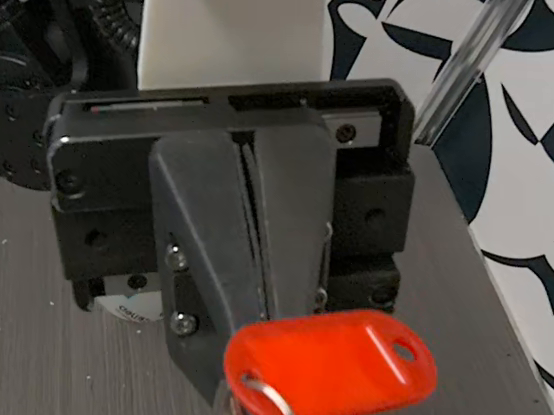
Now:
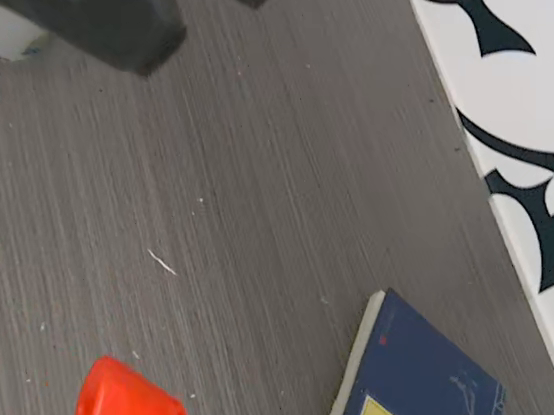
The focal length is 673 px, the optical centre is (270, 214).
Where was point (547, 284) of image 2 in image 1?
out of view
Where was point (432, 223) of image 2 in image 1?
out of view
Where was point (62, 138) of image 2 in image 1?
[187, 385]
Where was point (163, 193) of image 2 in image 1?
out of view
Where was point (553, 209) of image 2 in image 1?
out of view
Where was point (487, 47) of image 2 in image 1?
out of view
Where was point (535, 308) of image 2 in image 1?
out of view
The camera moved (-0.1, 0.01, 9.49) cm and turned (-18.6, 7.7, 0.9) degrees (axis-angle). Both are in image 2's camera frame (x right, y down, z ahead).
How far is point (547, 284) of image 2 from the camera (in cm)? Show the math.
Match in image 1: out of view, so can't triangulate
Estimated depth ≈ 61.5 cm
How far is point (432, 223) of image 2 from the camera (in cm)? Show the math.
Match in image 1: out of view, so can't triangulate
Estimated depth ≈ 57.6 cm
